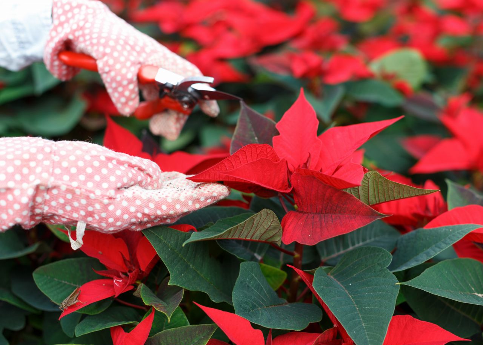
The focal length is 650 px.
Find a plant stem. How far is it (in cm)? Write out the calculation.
Pixel: (294, 273)
Endpoints: (291, 301), (300, 243)
Span in pixels = √((300 - 291)² + (301 - 243)²) = 59 px
Physical span ≈ 5.7 cm
Distance = focal length × physical span / span in pixels = 650 × 5.7 / 59 = 62.8 cm
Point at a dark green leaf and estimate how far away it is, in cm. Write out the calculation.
Pixel: (193, 264)
Endpoints: (143, 230), (231, 290)
Span in pixels = √((231 - 143)² + (290 - 230)²) = 107 px
Physical span ≈ 9.7 cm
Distance = focal length × physical span / span in pixels = 650 × 9.7 / 107 = 58.9 cm
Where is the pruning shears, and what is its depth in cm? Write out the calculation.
Pixel: (167, 82)
Endpoints: (61, 60), (239, 100)
Span in pixels = √((239 - 61)² + (100 - 60)²) = 182 px
Physical span ≈ 20.0 cm
Distance = focal length × physical span / span in pixels = 650 × 20.0 / 182 = 71.4 cm
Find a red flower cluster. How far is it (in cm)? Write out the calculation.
Pixel: (305, 174)
Endpoints: (191, 177), (382, 215)
Span in pixels = √((382 - 191)² + (215 - 177)²) = 195 px
Physical span ≈ 17.4 cm
Distance = focal length × physical span / span in pixels = 650 × 17.4 / 195 = 58.0 cm
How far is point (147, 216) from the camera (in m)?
0.570
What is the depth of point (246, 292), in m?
0.570
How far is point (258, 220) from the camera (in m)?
0.567
